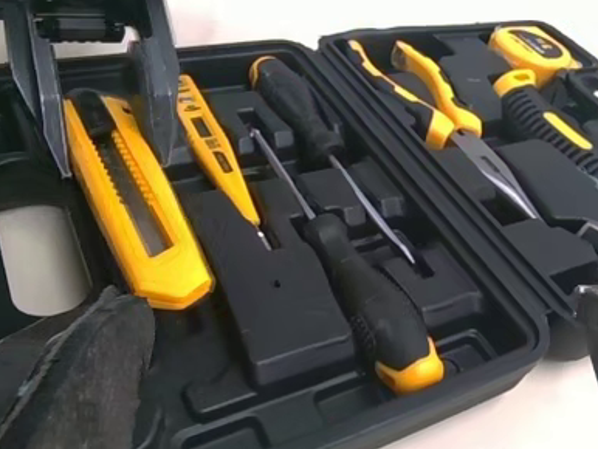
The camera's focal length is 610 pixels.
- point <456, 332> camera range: 9.3 inches.
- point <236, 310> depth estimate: 8.7 inches.
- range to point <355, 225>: 10.5 inches.
